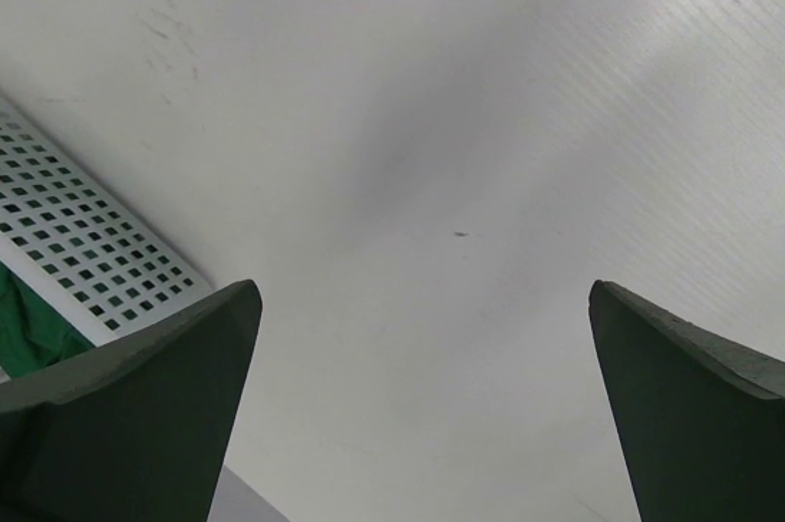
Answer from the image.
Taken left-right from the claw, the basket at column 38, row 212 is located 21.1 centimetres left.
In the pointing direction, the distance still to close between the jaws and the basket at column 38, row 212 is 11.8 centimetres.
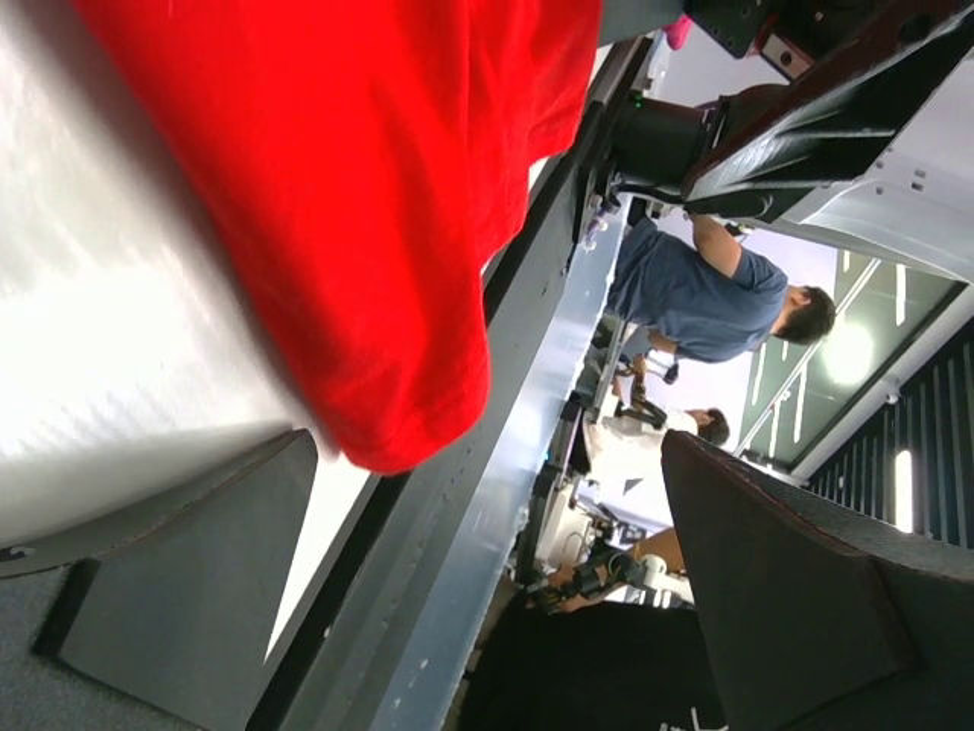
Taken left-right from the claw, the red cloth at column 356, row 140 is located 2.3 centimetres left.
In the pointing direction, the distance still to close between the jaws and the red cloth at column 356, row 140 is 2.1 centimetres.
